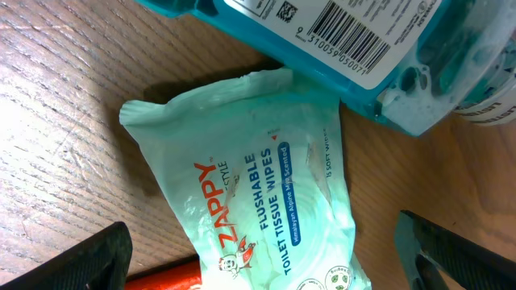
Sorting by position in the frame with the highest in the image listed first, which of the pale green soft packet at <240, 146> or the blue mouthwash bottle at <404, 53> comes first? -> the blue mouthwash bottle
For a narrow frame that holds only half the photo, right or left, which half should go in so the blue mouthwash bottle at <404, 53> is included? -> right
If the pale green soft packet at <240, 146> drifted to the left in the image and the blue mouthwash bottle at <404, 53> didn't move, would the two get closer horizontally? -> no
